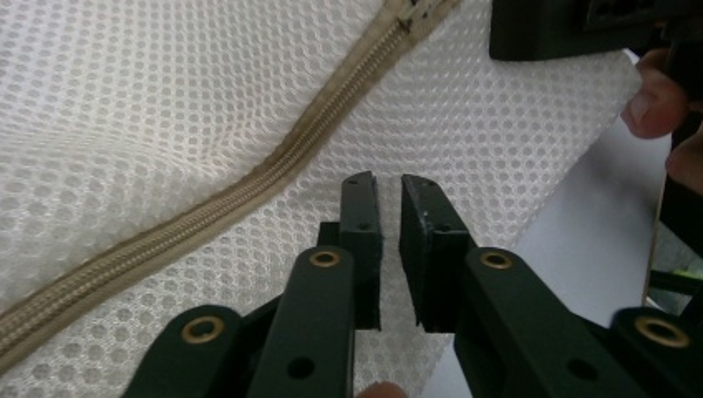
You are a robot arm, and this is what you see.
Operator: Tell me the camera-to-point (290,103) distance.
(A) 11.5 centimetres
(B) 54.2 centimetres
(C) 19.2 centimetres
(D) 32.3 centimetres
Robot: (A) 11.5 centimetres
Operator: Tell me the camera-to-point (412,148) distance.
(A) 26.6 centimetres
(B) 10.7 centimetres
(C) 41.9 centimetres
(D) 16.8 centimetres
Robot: (B) 10.7 centimetres
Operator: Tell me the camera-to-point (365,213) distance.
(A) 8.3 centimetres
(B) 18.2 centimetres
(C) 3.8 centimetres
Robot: (A) 8.3 centimetres
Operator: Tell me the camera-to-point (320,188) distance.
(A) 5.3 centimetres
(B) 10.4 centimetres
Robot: (B) 10.4 centimetres
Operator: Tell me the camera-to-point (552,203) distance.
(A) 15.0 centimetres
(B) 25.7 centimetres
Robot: (A) 15.0 centimetres
